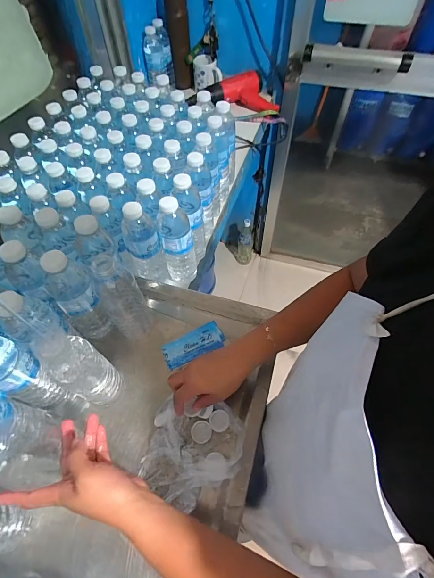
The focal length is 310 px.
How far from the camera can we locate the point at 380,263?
38.5 centimetres

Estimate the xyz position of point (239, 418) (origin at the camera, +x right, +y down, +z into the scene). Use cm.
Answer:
(3.5, 20.1, 47.7)

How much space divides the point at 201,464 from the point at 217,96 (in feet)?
3.417

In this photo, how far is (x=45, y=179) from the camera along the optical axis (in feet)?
2.039

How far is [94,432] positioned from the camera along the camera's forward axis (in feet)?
1.280

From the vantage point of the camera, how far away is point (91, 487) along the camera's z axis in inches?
12.06

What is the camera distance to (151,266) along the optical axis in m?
0.612

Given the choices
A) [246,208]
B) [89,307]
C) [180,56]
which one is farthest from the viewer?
[246,208]

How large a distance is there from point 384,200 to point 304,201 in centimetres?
50.3

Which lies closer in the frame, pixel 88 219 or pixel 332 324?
pixel 332 324

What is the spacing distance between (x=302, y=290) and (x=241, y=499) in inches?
48.51

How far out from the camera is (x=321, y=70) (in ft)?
3.030

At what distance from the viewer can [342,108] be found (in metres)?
1.840

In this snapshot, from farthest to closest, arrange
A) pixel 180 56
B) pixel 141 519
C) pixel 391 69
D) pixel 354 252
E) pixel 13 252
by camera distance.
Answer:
pixel 354 252 → pixel 180 56 → pixel 391 69 → pixel 13 252 → pixel 141 519

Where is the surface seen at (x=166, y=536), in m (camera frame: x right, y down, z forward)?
(-0.049, 0.241, 0.299)

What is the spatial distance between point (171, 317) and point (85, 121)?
490mm

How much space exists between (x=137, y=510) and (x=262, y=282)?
1381mm

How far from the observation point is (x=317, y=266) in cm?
165.1

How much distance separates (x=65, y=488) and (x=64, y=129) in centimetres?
66.3

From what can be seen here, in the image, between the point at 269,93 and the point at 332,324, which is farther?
the point at 269,93

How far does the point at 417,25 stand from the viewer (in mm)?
1419

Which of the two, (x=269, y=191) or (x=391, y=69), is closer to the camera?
(x=391, y=69)

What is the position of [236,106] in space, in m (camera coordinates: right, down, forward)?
(0.063, -0.593, 0.995)
